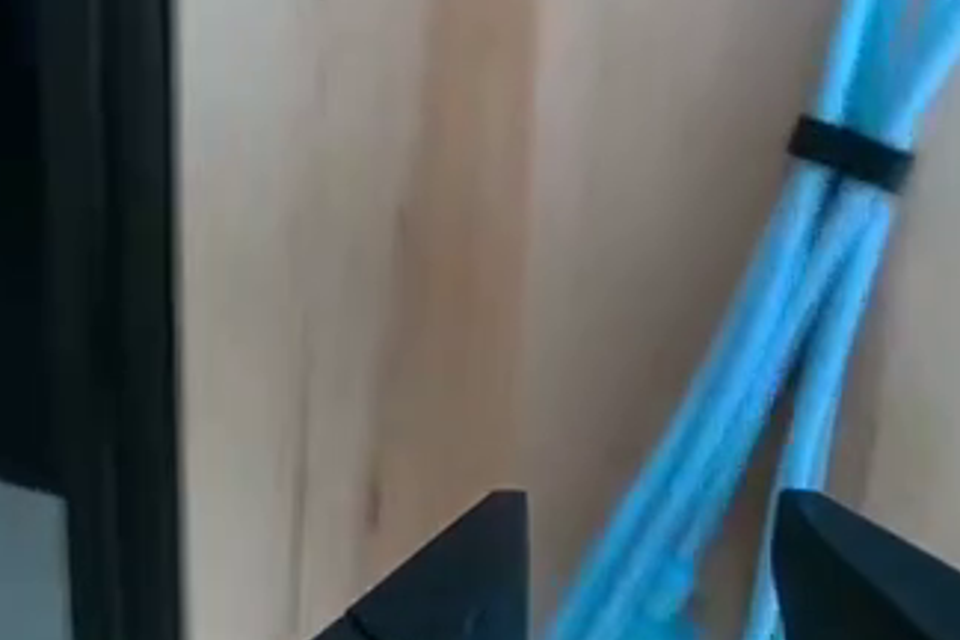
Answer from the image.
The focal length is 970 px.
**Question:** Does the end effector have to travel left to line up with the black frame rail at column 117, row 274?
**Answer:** yes

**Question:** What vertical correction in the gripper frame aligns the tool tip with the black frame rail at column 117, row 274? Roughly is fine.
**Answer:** It's 2 cm up.

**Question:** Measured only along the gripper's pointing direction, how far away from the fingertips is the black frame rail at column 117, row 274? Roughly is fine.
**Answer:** Around 3 cm forward.

